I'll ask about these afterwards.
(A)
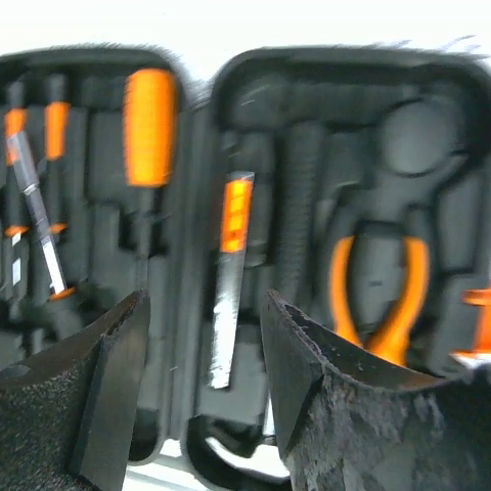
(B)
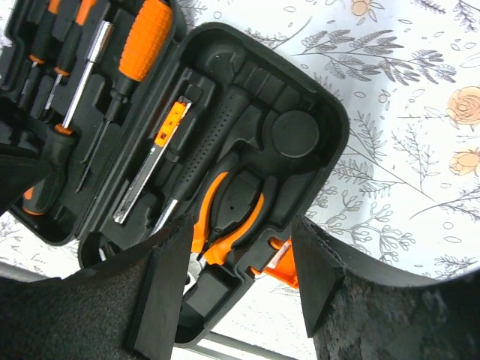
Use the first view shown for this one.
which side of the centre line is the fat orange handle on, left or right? left
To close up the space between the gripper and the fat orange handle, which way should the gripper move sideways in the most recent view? left
